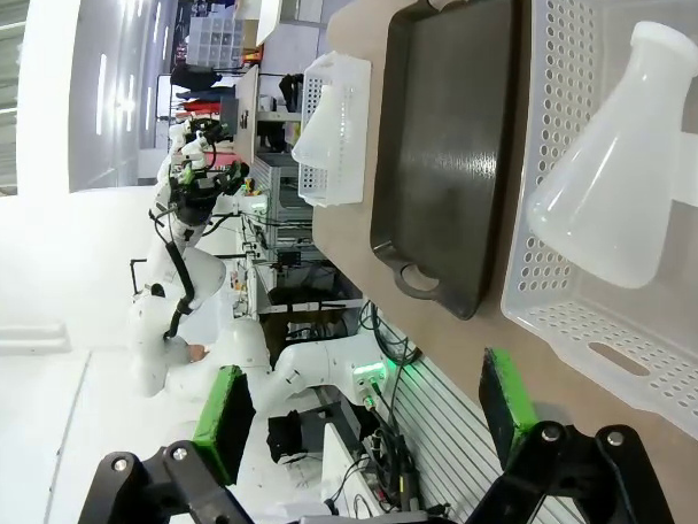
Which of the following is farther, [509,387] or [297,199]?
[297,199]

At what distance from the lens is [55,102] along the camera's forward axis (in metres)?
3.277

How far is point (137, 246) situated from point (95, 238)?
1.553 feet

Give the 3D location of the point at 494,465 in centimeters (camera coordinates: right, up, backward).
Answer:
(24.5, -34.4, -61.9)

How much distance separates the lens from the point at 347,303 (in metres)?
2.875

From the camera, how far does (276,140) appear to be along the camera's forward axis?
414.4 centimetres

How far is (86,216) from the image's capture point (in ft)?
12.273

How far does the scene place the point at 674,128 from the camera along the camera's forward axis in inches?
7.88

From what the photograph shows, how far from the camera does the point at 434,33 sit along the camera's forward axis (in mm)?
500

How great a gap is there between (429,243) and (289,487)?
9.642ft

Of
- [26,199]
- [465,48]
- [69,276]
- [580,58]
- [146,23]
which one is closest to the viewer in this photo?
[580,58]

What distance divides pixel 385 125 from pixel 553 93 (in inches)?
14.27

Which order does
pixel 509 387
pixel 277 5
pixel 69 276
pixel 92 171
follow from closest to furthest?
pixel 509 387
pixel 277 5
pixel 69 276
pixel 92 171

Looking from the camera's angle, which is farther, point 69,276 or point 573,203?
point 69,276

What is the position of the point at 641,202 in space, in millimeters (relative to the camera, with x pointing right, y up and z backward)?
(183, 38, -215)

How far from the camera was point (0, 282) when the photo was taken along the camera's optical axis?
342.7 centimetres

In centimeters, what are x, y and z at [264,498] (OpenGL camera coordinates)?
(-63.6, -175.1, -272.4)

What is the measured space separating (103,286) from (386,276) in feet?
14.056

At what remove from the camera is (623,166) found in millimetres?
217

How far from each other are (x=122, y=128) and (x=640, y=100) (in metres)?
6.317

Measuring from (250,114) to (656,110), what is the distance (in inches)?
90.50

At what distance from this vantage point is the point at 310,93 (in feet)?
2.811
